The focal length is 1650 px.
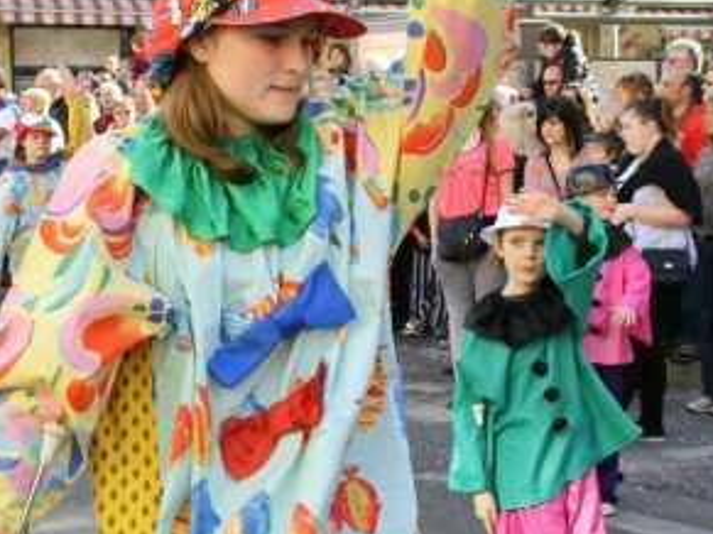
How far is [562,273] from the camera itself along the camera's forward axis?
5186 millimetres

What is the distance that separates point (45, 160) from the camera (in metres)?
11.9

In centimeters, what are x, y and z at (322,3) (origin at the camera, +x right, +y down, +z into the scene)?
(-5, -40, 253)

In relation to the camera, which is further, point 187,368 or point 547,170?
point 547,170

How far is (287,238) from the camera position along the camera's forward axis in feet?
8.13

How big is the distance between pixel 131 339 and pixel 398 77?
637 millimetres

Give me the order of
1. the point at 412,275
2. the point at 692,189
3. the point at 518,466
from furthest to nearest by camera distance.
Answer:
the point at 412,275
the point at 692,189
the point at 518,466

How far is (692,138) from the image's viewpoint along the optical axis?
37.5 ft

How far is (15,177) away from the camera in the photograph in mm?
11854

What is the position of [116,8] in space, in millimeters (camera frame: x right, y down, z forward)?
(-3922, -4223, 26898)

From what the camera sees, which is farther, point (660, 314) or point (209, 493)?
point (660, 314)

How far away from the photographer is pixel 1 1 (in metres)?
26.1

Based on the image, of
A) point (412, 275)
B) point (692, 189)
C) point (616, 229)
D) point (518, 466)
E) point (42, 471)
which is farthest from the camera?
point (412, 275)

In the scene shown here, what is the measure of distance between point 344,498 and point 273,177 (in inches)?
20.0

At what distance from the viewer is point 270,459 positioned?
2474mm

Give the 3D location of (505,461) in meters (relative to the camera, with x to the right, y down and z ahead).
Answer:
(0.46, 0.60, 5.11)

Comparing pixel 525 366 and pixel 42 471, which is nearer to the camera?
pixel 42 471

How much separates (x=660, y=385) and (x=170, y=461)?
6.95m

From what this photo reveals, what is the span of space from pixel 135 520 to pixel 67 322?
0.36 metres

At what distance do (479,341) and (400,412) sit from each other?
257 cm

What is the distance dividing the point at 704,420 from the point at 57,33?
62.8 feet

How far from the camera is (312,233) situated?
2.49m

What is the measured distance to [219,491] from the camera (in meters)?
2.45
